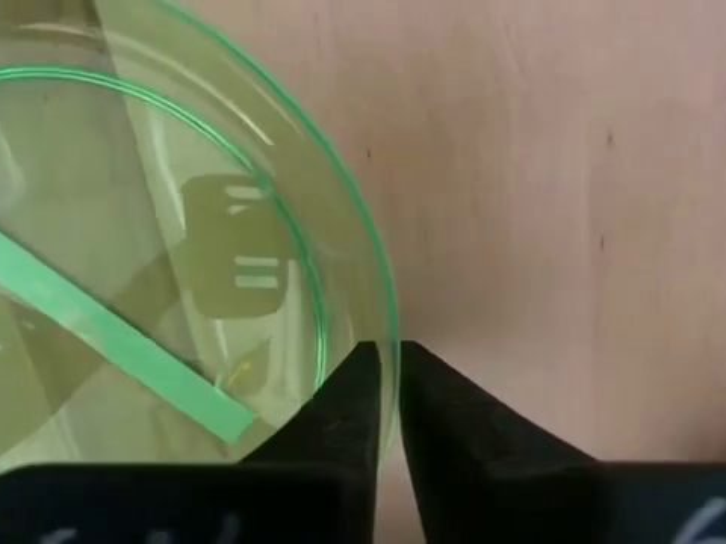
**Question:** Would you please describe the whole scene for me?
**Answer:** A clear, green-tinted round object, which looks like a plate or shallow dish, fills the left side of the view, with a green strip crossing it and some reflections on its surface. It is over a pale wooden surface with a few small dark marks. The dark fingers of a gripper meet at its rim near the bottom of the photo.

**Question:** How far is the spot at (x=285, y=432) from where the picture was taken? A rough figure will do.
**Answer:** Somewhere near 6 centimetres.

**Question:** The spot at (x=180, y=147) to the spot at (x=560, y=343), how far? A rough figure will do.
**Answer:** Around 9 centimetres.

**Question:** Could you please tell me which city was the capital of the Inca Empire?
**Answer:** The capital of the Inca Empire was Cusco.

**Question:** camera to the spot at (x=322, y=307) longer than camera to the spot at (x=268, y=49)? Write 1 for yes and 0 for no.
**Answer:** 1

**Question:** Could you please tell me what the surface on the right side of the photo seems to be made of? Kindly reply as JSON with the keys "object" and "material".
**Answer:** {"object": "surface", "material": "wood"}

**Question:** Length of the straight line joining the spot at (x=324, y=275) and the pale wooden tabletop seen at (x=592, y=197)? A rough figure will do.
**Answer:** ~6 centimetres

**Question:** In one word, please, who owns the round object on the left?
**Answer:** Unknown

